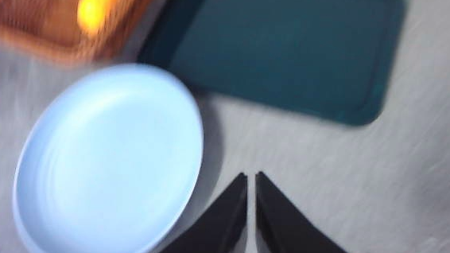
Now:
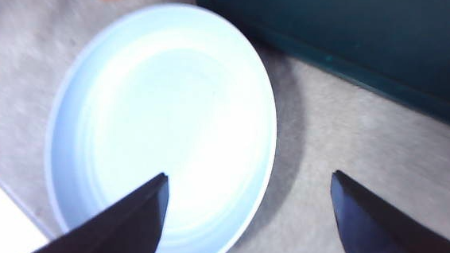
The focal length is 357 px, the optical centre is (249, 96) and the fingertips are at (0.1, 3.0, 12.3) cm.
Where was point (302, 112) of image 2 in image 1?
[220, 128]
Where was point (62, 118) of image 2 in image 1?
[27, 166]
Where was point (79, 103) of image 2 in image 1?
[43, 149]
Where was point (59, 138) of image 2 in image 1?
[25, 182]
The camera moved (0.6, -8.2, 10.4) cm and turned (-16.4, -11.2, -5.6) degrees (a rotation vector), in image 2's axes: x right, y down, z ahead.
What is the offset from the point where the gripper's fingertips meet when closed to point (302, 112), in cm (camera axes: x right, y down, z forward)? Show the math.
Same point in image 1: (220, 128)
Lens distortion: small
Corrected for the turn = (220, 128) rotated by (16.4, 11.2, 5.6) degrees = (293, 25)
Disparity in y = 25 - 112 = -87 px
Pixels from centre = 25 - 96 = -71 px
Depth = (focal length · move down - pixels from centre · move ahead) / disparity = (357 · (-8.2) - (-71) · 10.4) / (-87) = (-2927.4 - (-738.4)) / (-87) = -2189 / (-87) = 25.2 cm
Right of the camera = (x - centre x) · depth / focal length = (302 - 249) · 25.2 / 357 = 3.7 cm
Down from the camera = (y - centre y) · depth / focal length = (112 - 96) · 25.2 / 357 = 1.1 cm
Offset = (right, down, depth) - fingertips = (3.7, 1.1, 25.2) - (0.1, 3.0, 12.3) = (3.6, -1.9, 12.9) cm
If I closed now, would that point be between the fingertips? no
